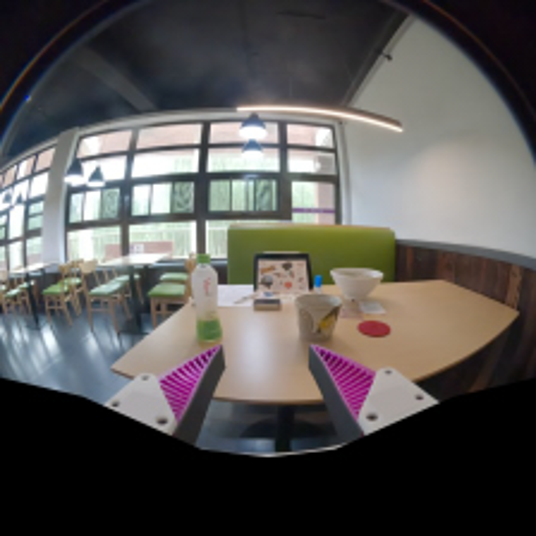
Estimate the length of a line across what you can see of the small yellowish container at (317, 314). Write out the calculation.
Actual size ≈ 8.2 cm
Edge pixels: (297, 317), (336, 317)
Size in pixels = 336 - 297 = 39 px
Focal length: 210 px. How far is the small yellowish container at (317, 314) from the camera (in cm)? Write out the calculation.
Depth = focal length * actual size / size in pixels = 210 * 8.2 / 39 = 44.2 cm
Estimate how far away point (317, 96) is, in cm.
251.7
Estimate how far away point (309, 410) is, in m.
1.044
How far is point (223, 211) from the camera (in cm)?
328.1
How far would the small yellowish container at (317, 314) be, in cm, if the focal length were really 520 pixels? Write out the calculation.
Depth = focal length * actual size / size in pixels = 520 * 8.2 / 39 = 109.3 cm
